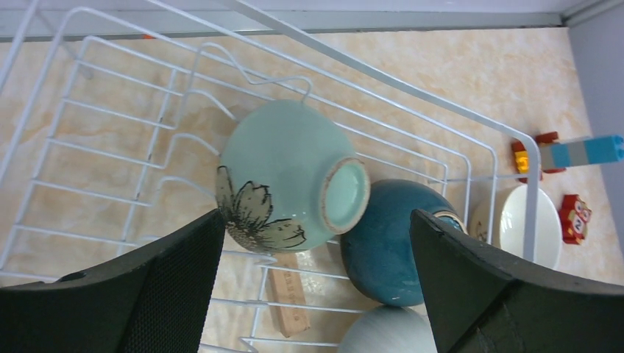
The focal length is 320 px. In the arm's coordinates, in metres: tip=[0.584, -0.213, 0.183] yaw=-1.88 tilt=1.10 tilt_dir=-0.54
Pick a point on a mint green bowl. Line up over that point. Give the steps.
Mint green bowl: at (293, 183)
Where the gripper would land: (280, 221)
Offset right in the image: about 0.004 m
Offset up in the image: about 0.023 m
Image right, in the arm's axes = (cos(yaw), sin(yaw)) = (cos(-1.88), sin(-1.88)) = (-0.304, -0.953)
Image up, in the arm's axes = (-sin(yaw), cos(yaw)) = (0.953, -0.304)
Move = offset right * image right + offset up * image up = 0.004 * (-0.304, -0.953) + 0.023 * (0.953, -0.304) = (0.021, -0.011) m
New position = tip + move = (0.584, -0.213) + (0.021, -0.011) = (0.605, -0.224) m
Distance to move = sqrt(0.021^2 + (-0.011)^2) = 0.024 m
Lined up before the move (within 0.02 m)? 0.024 >= 0.02, so no
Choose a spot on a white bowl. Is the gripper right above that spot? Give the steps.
White bowl: at (510, 204)
Where the gripper would land: (280, 221)
Offset right in the image: about 0.288 m
Offset up in the image: about 0.028 m
Image right, in the arm's axes = (cos(yaw), sin(yaw)) = (cos(-1.88), sin(-1.88)) = (-0.304, -0.953)
Image up, in the arm's axes = (-sin(yaw), cos(yaw)) = (0.953, -0.304)
Move = offset right * image right + offset up * image up = 0.288 * (-0.304, -0.953) + 0.028 * (0.953, -0.304) = (-0.061, -0.283) m
New position = tip + move = (0.584, -0.213) + (-0.061, -0.283) = (0.523, -0.496) m
Distance to move = sqrt((-0.061)^2 + (-0.283)^2) = 0.289 m
Lined up (within 0.02 m)? 0.289 >= 0.02, so no
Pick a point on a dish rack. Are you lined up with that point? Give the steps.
Dish rack: at (178, 90)
Where the gripper would land: (280, 221)
Offset right in the image: about -0.065 m
Offset up in the image: about 0.115 m
Image right, in the arm's axes = (cos(yaw), sin(yaw)) = (cos(-1.88), sin(-1.88)) = (-0.304, -0.953)
Image up, in the arm's axes = (-sin(yaw), cos(yaw)) = (0.953, -0.304)
Move = offset right * image right + offset up * image up = -0.065 * (-0.304, -0.953) + 0.115 * (0.953, -0.304) = (0.129, 0.027) m
New position = tip + move = (0.584, -0.213) + (0.129, 0.027) = (0.713, -0.186) m
Distance to move = sqrt(0.129^2 + 0.027^2) = 0.132 m
Lined up (within 0.02 m)? 0.132 >= 0.02, so no
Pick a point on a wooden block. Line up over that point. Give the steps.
Wooden block: at (287, 287)
Where the gripper would land: (280, 221)
Offset right in the image: about 0.039 m
Offset up in the image: about -0.054 m
Image right, in the arm's axes = (cos(yaw), sin(yaw)) = (cos(-1.88), sin(-1.88)) = (-0.304, -0.953)
Image up, in the arm's axes = (-sin(yaw), cos(yaw)) = (0.953, -0.304)
Move = offset right * image right + offset up * image up = 0.039 * (-0.304, -0.953) + (-0.054) * (0.953, -0.304) = (-0.063, -0.021) m
New position = tip + move = (0.584, -0.213) + (-0.063, -0.021) = (0.521, -0.234) m
Distance to move = sqrt((-0.063)^2 + (-0.021)^2) = 0.066 m
Lined up before the move (within 0.02 m)? 0.066 >= 0.02, so no
